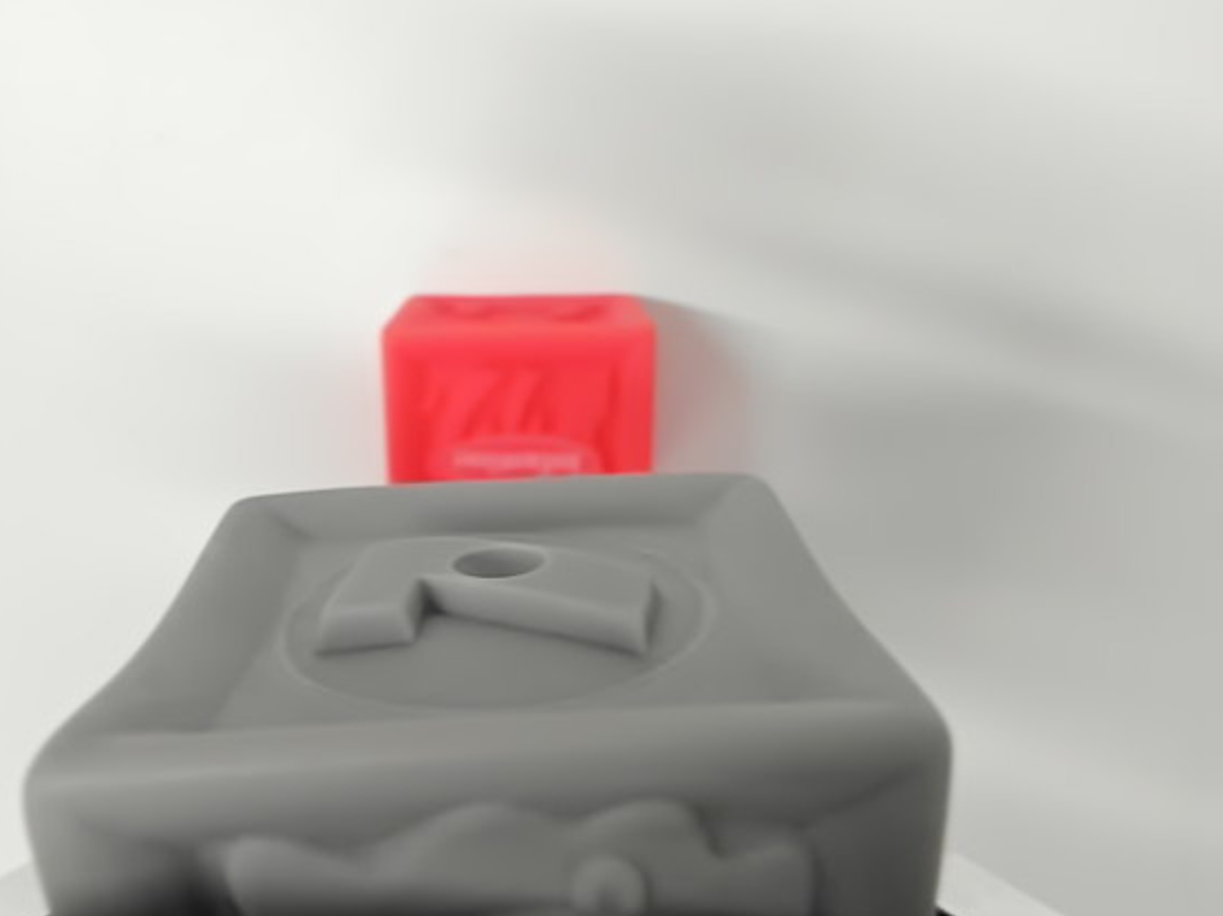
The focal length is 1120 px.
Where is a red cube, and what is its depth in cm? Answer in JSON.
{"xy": [504, 385], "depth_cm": 21.8}
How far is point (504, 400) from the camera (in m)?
0.219
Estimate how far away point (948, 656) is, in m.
0.291
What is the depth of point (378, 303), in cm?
26.5
